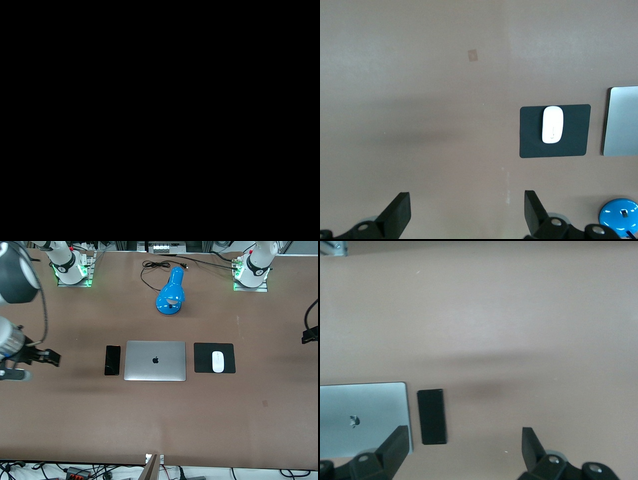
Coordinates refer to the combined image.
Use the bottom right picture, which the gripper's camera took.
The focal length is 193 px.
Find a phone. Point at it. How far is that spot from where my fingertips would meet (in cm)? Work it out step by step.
Where the fingertips would meet: at (467, 431), depth: about 16.4 cm
Phone: at (433, 416), depth: about 53.5 cm
Forward = object depth - fingertip depth = 53.5 - 16.4 = 37.1 cm
Right of the fingertips: about -12.1 cm
Down from the fingertips: about 9.4 cm
Total distance = sqrt(forward^2 + right^2 + down^2) = sqrt(37.1^2 + (-12.1)^2 + 9.4^2) = 40.1 cm
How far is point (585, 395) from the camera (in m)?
0.529
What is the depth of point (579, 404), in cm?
53.2
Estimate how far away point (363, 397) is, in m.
0.531
